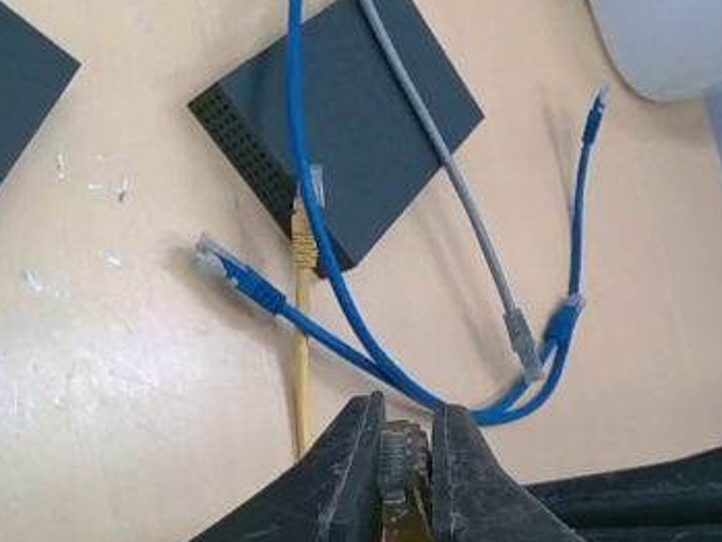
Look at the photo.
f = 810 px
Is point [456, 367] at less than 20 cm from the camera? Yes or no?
No.
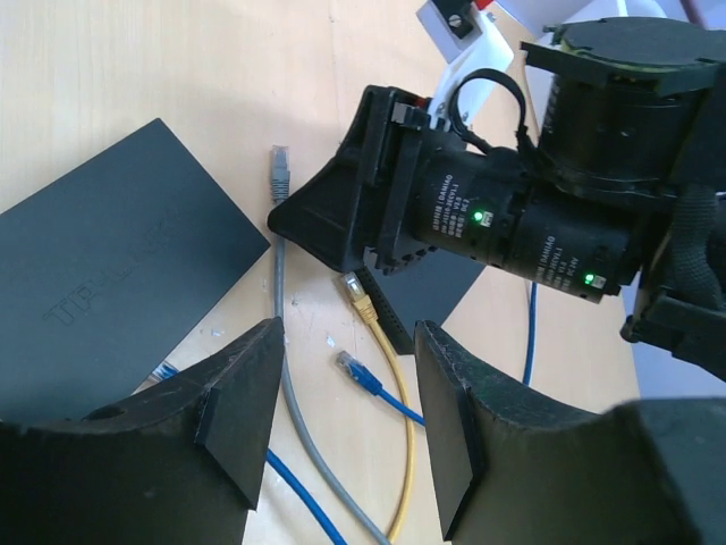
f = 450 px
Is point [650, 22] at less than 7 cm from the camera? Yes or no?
No.
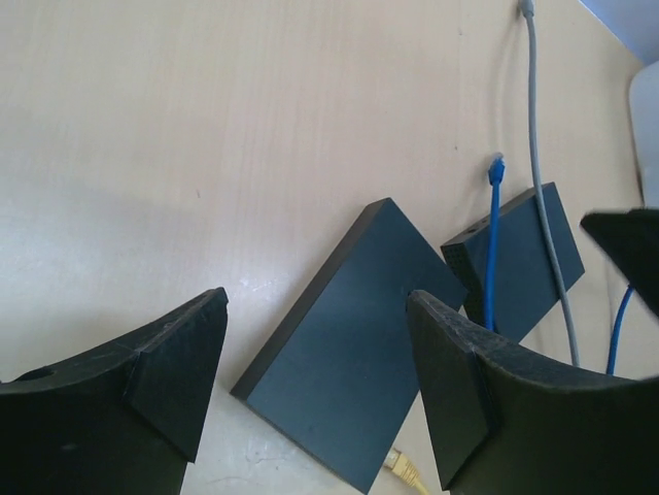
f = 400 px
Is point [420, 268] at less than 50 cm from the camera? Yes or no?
Yes.
